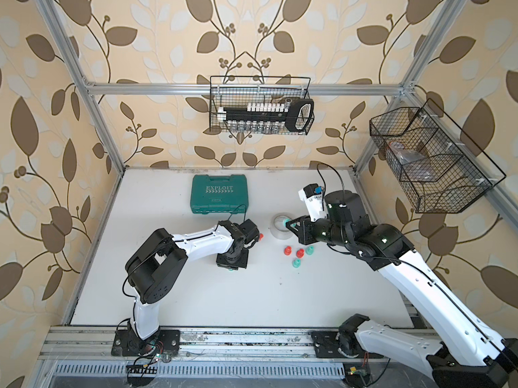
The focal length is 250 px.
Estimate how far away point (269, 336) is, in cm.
77.3
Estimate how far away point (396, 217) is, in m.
1.002
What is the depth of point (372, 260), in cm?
46.9
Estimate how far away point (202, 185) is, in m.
1.100
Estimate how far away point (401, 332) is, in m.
0.558
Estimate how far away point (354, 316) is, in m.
0.693
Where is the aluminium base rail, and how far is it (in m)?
(321, 351), 0.745 m
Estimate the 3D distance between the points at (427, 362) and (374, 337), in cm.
13.4
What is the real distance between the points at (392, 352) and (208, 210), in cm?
71.0
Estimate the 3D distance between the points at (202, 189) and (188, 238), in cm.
55.2
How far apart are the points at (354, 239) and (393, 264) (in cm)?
8.0
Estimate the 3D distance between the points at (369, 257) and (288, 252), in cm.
48.7
